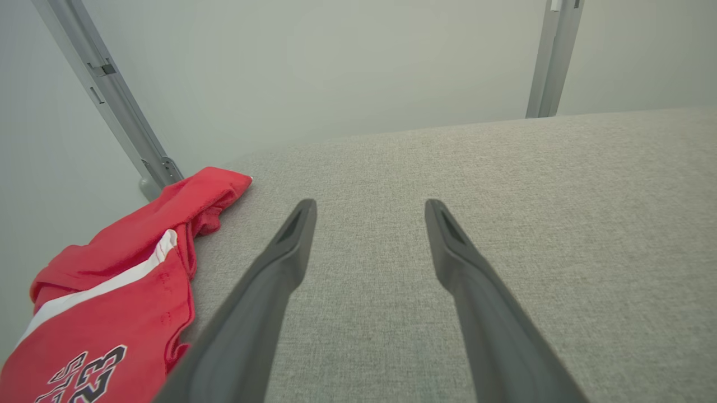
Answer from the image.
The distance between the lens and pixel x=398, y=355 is 6 inches.
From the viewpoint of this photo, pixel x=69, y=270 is 8 inches away.
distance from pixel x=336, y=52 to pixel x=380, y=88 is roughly 5 inches
